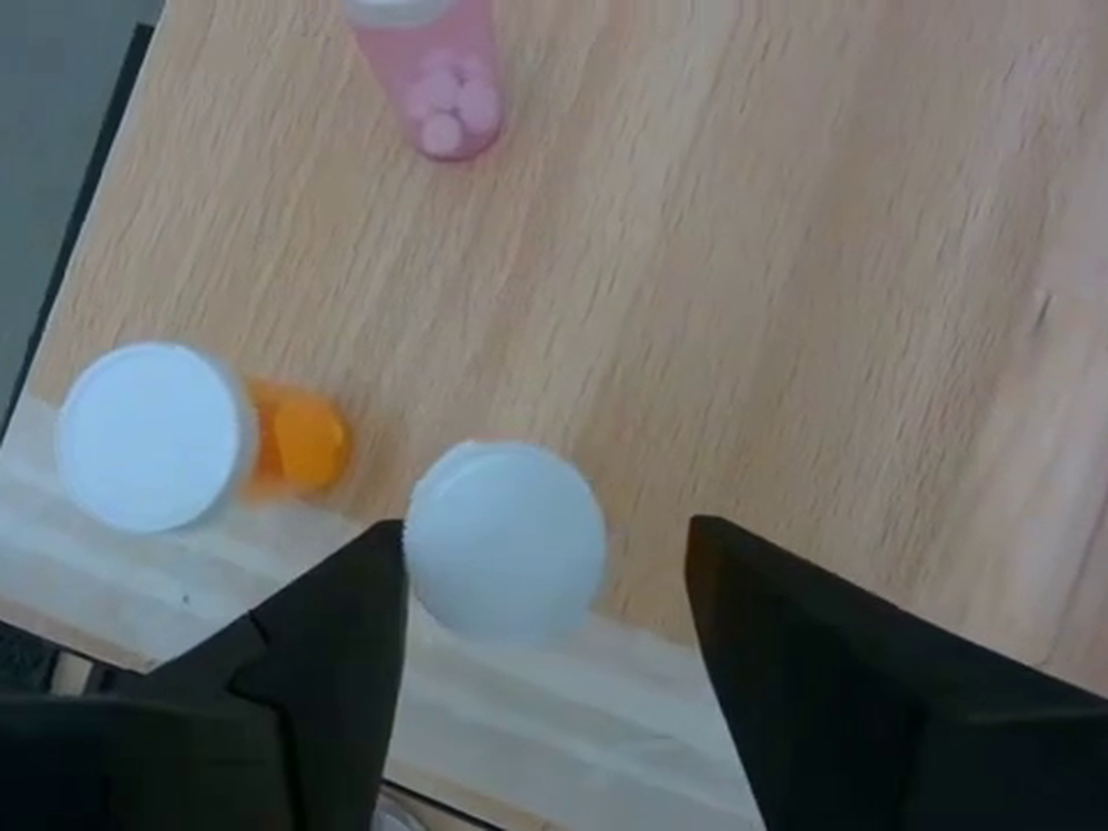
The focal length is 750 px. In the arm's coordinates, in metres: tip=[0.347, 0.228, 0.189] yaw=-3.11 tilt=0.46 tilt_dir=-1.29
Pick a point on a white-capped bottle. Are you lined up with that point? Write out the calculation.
White-capped bottle: at (504, 538)
Spot straight below the gripper: (547, 552)
Offset right in the image ~ -0.005 m
Offset up in the image ~ 0.003 m
Image right, in the arm's axes = (cos(yaw), sin(yaw)) = (cos(-3.11), sin(-3.11)) = (-1.000, -0.032)
Image up, in the arm's axes = (-sin(yaw), cos(yaw)) = (0.032, -1.000)
Move = offset right * image right + offset up * image up = -0.005 * (-1.000, -0.032) + 0.003 * (0.032, -1.000) = (0.005, -0.003) m
New position = tip + move = (0.347, 0.228) + (0.005, -0.003) = (0.352, 0.225) m
Distance to move = sqrt(0.005**2 + (-0.003)**2) = 0.006 m
Lined up (within 0.02 m)? 0.006 < 0.02, so yes
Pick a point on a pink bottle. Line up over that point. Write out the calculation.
Pink bottle: at (439, 68)
Spot straight below the gripper: (547, 552)
Offset right in the image ~ -0.017 m
Offset up in the image ~ 0.082 m
Image right, in the arm's axes = (cos(yaw), sin(yaw)) = (cos(-3.11), sin(-3.11)) = (-1.000, -0.032)
Image up, in the arm's axes = (-sin(yaw), cos(yaw)) = (0.032, -1.000)
Move = offset right * image right + offset up * image up = -0.017 * (-1.000, -0.032) + 0.082 * (0.032, -1.000) = (0.020, -0.081) m
New position = tip + move = (0.347, 0.228) + (0.020, -0.081) = (0.367, 0.147) m
Distance to move = sqrt(0.020**2 + (-0.081)**2) = 0.083 m
Lined up before the move (within 0.02 m)? 0.083 >= 0.02, so no
